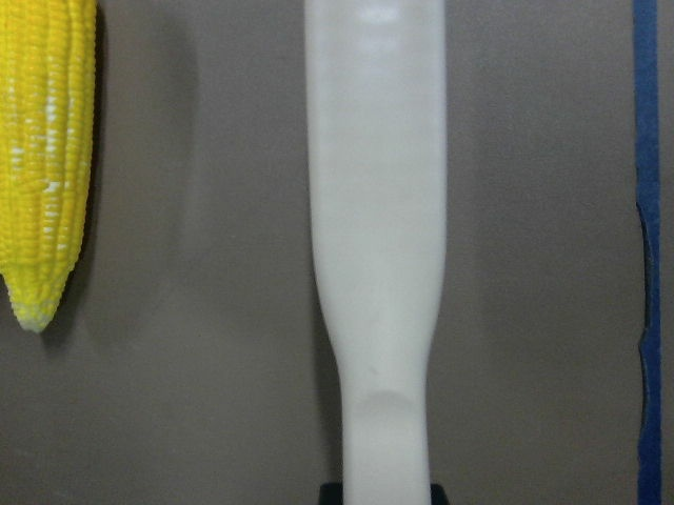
Estimate the distance from the camera to point <93, 349>. Give it in centimetres. Answer in JSON.
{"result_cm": 26}

What is the distance between the camera and point <573, 463>, in centimetres? Answer in JSON.
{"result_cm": 22}

Camera-to-point <408, 425> range, in centimetres? Answer in JSON.
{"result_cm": 12}

As seen in the photo, which lies farther from the camera: point <464, 285> or point <396, 250>? Answer in JSON.
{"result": "point <464, 285>"}

What distance separates point <72, 192> from the camera, in centimetres? Answer in JSON.
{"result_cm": 23}

Find the distance between point <577, 76> and the camera. Give it in centimetres. Answer in JSON.
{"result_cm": 22}

Any idea how far point <72, 192> is from point <408, 425>, in centimetres? Answer in JSON.
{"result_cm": 19}

